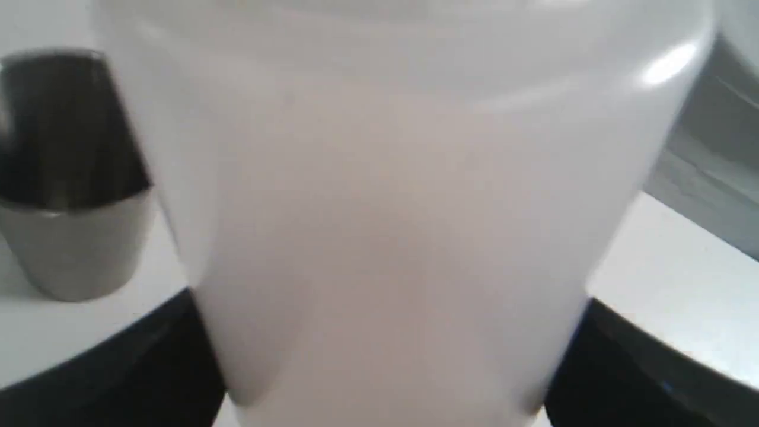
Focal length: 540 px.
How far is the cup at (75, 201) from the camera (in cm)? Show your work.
Real size ≈ 13.9 cm
Opposite edges: (75, 49), (75, 302)
Size in the image = 302 - 49 = 253 px
Distance from the camera = focal length * real size / size in the image = 540 * 13.9 / 253 = 29.7 cm
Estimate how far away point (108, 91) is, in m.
0.260
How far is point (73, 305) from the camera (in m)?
0.310
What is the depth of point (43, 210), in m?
0.208
